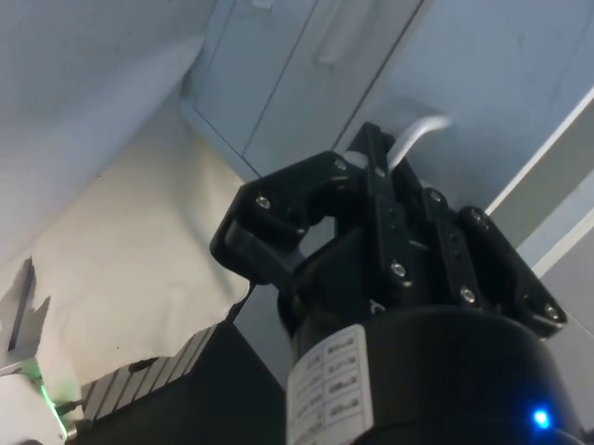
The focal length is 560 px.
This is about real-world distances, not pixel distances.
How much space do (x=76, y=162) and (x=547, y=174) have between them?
389 millimetres

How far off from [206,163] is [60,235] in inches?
7.01

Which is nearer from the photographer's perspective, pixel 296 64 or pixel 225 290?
pixel 296 64

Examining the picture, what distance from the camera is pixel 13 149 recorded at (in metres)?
0.470

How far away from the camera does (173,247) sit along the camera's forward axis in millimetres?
757

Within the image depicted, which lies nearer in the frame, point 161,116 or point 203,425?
point 161,116

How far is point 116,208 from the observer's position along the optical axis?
61.7 cm

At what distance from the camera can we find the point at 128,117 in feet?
1.672

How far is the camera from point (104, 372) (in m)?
0.906

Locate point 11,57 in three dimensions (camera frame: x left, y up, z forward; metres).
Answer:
(0.208, 0.127, 0.413)

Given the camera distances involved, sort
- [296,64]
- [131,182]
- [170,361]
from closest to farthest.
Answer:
[296,64], [131,182], [170,361]

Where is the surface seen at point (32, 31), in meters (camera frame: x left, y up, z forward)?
(0.191, 0.145, 0.410)

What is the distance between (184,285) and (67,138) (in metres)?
0.404

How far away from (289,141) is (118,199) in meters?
0.229

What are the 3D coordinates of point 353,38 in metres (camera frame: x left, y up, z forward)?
(-0.040, 0.144, 0.419)

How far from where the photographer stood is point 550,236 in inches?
14.00

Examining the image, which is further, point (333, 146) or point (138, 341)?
point (138, 341)

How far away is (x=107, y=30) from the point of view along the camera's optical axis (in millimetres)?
450

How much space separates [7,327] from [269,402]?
0.622 metres

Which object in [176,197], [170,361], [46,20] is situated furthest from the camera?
[170,361]

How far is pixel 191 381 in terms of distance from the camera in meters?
1.196

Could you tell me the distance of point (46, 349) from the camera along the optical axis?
2.198ft

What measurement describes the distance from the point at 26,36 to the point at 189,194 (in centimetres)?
30.1
